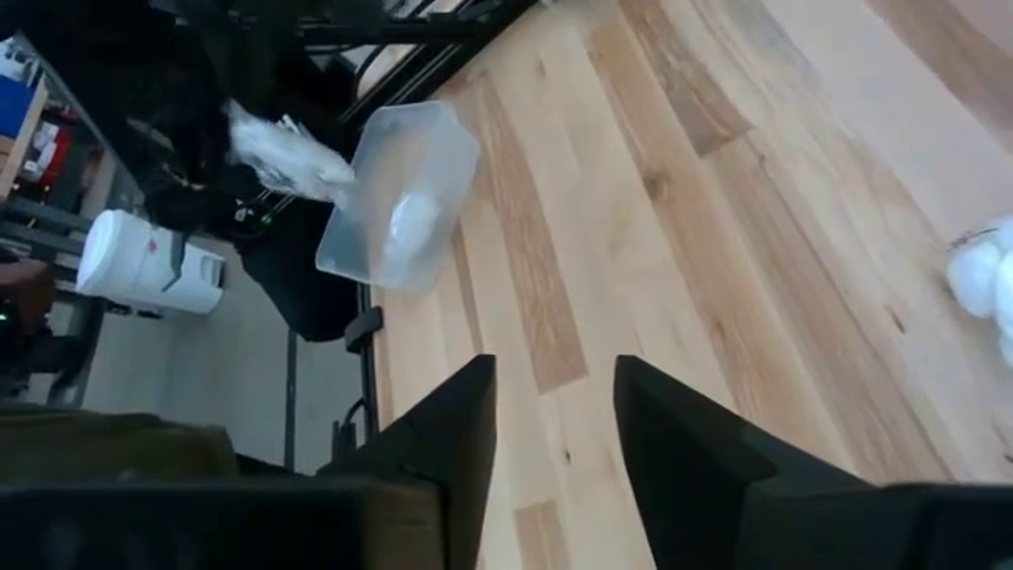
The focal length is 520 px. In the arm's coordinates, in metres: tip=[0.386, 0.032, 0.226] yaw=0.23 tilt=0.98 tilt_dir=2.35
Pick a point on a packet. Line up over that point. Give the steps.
Packet: pixel (980, 277)
Spot straight below the gripper: (792, 463)
Offset right in the image ≈ 0.099 m
Offset up in the image ≈ 0.071 m
Image right, in the arm's axes = (cos(yaw), sin(yaw)) = (cos(0.23), sin(0.23)) = (0.974, 0.228)
Image up, in the arm's axes = (-sin(yaw), cos(yaw)) = (-0.228, 0.974)
Move = offset right * image right + offset up * image up = 0.099 * (0.974, 0.228) + 0.071 * (-0.228, 0.974) = (0.080, 0.092) m
Target = tip + move = (0.386, 0.032) + (0.080, 0.092) = (0.466, 0.124) m
Length of the move = sqrt(0.080^2 + 0.092^2) = 0.122 m
Lined up before moving (within 0.02 m)? 0.122 >= 0.02, so no
